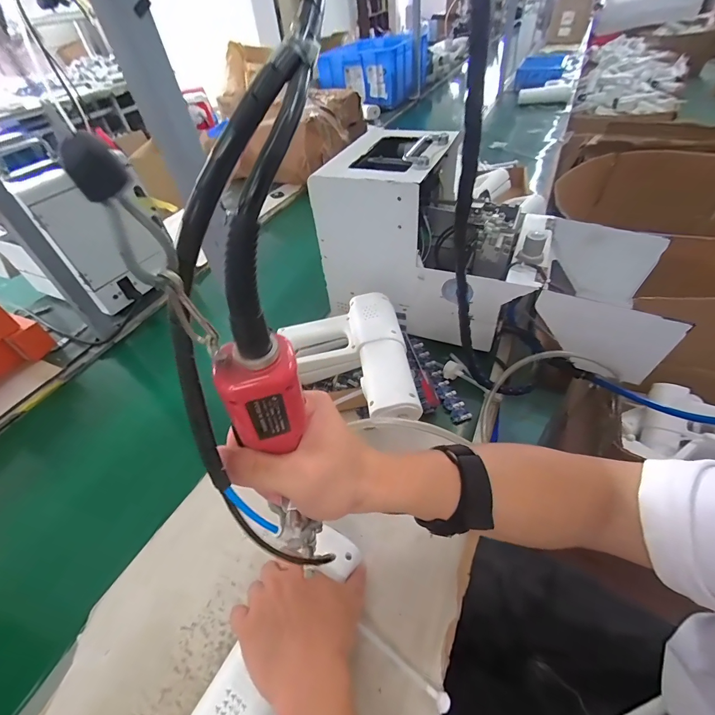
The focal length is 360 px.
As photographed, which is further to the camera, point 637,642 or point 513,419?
point 513,419

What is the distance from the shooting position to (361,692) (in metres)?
0.332

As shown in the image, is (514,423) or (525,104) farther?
(525,104)

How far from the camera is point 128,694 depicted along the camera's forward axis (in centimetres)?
34.8

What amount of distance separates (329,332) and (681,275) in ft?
3.695

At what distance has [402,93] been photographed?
6.094ft

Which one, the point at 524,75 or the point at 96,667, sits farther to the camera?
the point at 524,75

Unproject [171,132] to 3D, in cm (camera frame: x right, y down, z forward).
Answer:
(-17.8, -21.4, 34.2)

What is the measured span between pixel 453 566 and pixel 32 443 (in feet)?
2.837

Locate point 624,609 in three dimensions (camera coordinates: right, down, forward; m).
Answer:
(0.309, 0.292, 0.417)

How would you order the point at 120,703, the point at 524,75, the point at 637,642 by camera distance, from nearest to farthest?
the point at 120,703 → the point at 637,642 → the point at 524,75

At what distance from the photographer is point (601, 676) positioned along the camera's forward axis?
15.36 inches

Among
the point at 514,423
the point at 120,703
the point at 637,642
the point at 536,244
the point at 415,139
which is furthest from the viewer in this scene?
the point at 514,423

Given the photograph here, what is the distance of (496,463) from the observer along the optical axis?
0.320m

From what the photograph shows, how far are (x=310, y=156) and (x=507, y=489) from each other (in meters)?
1.144

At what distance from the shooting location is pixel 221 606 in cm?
39.1

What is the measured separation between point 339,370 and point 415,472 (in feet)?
0.935

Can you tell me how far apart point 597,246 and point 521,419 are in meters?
0.820

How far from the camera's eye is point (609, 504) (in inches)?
11.63

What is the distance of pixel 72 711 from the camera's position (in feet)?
1.120

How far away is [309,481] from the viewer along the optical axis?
0.696 feet

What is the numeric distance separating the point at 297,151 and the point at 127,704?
4.121 ft

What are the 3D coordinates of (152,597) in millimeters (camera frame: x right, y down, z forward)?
(-225, 263, 394)
